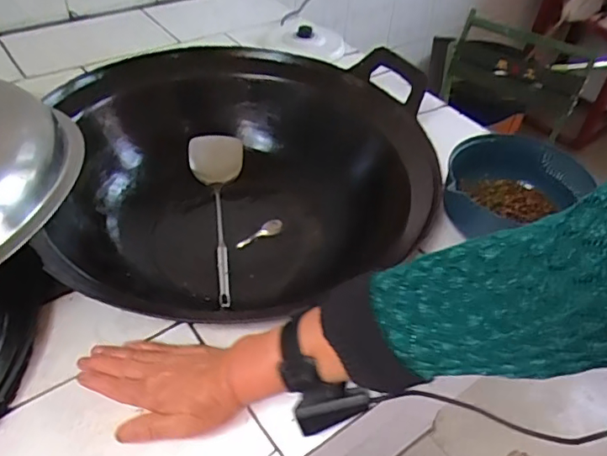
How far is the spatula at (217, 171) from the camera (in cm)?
86.1
